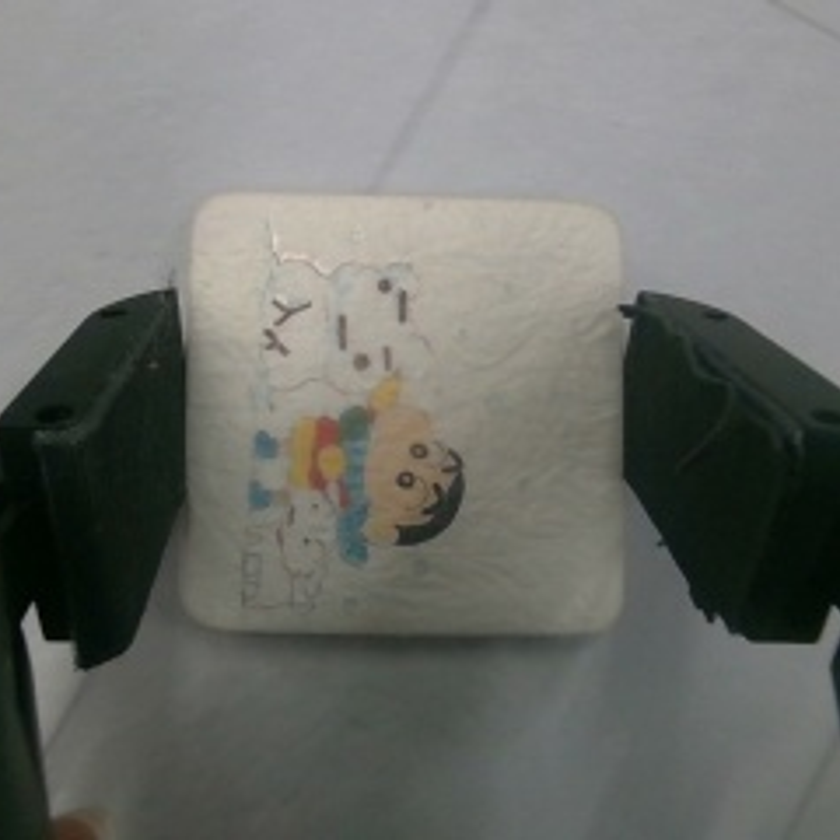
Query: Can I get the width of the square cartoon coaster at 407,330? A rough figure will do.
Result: about 5 centimeters
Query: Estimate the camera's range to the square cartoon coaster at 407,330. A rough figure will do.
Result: about 9 centimeters
